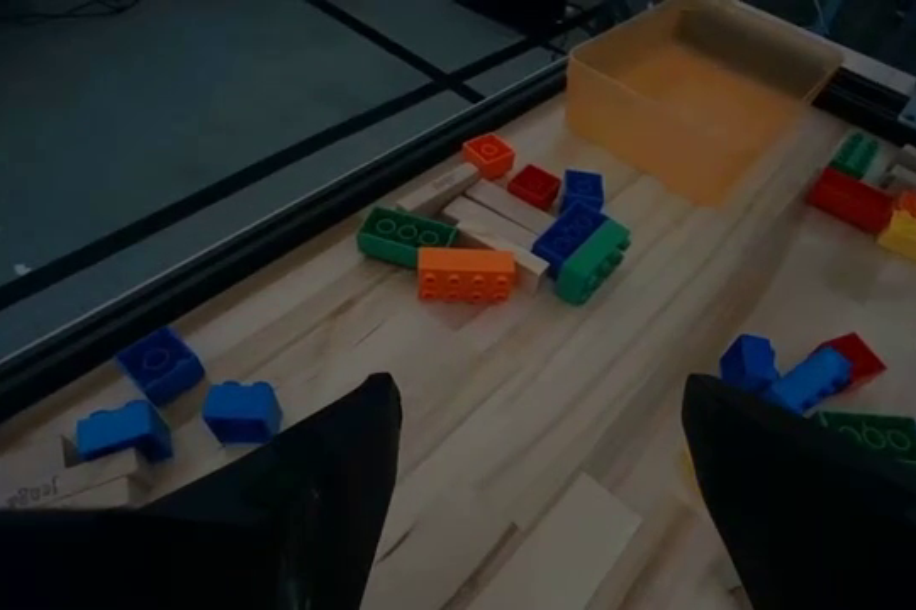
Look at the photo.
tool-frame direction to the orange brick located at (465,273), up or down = down
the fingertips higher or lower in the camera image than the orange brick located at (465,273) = lower
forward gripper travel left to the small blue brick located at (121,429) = 14cm
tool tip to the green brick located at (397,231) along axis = 30cm
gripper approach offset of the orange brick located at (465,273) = 25cm
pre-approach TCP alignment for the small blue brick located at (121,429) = 20cm to the left, 9cm down
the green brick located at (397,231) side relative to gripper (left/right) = left
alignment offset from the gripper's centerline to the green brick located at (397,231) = 9cm to the left, 3cm down
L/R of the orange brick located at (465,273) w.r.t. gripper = left
